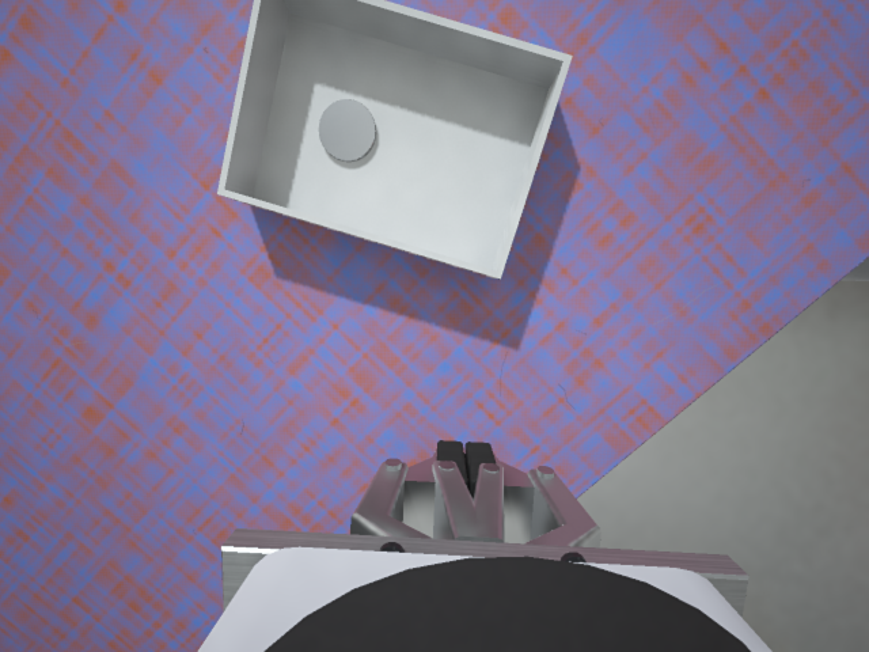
1. State whether the coin at x=348, y=131 appears left or right of the gripper.
Left.
2. Compute the distance along the gripper's forward axis from the finger tips to the coin at x=348, y=131.
3.6 cm.
3. Determine the vertical component, in the gripper camera image, of the surface at x=414, y=260's offset from the gripper's pointing line.
7.2 cm up.
4. From what the wrist cam shows, up or down to be dead-on the coin at x=348, y=131?
Up.
5. Determine if the tray at x=422, y=113 is positioned left of the end effector.
Yes.
6. In the approach direction, what's the distance between the fingertips and the surface at x=728, y=355?
3.8 cm.
